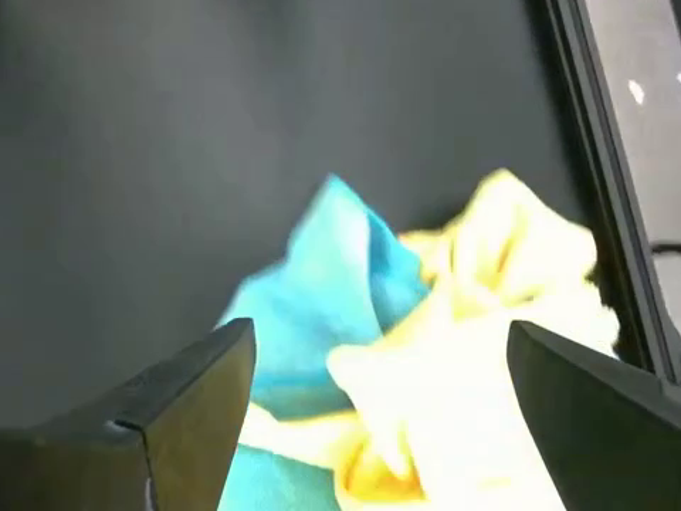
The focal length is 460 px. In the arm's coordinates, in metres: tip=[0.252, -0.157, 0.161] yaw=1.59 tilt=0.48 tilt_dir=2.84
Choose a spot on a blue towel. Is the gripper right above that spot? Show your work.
Blue towel: pixel (327, 300)
Going straight down, the gripper lands at: (323, 319)
Gap right in the picture ≈ 0.001 m
Gap up in the picture ≈ 0.010 m
Picture right, in the arm's axes = (cos(yaw), sin(yaw)) = (cos(1.59), sin(1.59)) = (-0.019, 1.000)
Picture up, in the arm's axes = (-sin(yaw), cos(yaw)) = (-1.000, -0.019)
Move = gap right × picture right + gap up × picture up = 0.001 × (-0.019, 1.000) + 0.010 × (-1.000, -0.019) = (-0.010, 0.001) m
New position = tip + move = (0.252, -0.157) + (-0.010, 0.001) = (0.242, -0.156) m
Distance to move = √((-0.010)² + 0.001²) = 0.010 m
Lined up (within 0.02 m)? 0.010 < 0.02, so yes
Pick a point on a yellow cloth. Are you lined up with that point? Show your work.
Yellow cloth: pixel (430, 449)
Going straight down, the gripper lands at: (323, 319)
Gap right in the picture ≈ 0.041 m
Gap up in the picture ≈ -0.053 m
Picture right, in the arm's axes = (cos(yaw), sin(yaw)) = (cos(1.59), sin(1.59)) = (-0.019, 1.000)
Picture up, in the arm's axes = (-sin(yaw), cos(yaw)) = (-1.000, -0.019)
Move = gap right × picture right + gap up × picture up = 0.041 × (-0.019, 1.000) + (-0.053) × (-1.000, -0.019) = (0.052, 0.042) m
New position = tip + move = (0.252, -0.157) + (0.052, 0.042) = (0.304, -0.115) m
Distance to move = √(0.052² + 0.042²) = 0.067 m
Lined up (within 0.02 m)? 0.067 ≥ 0.02, so no
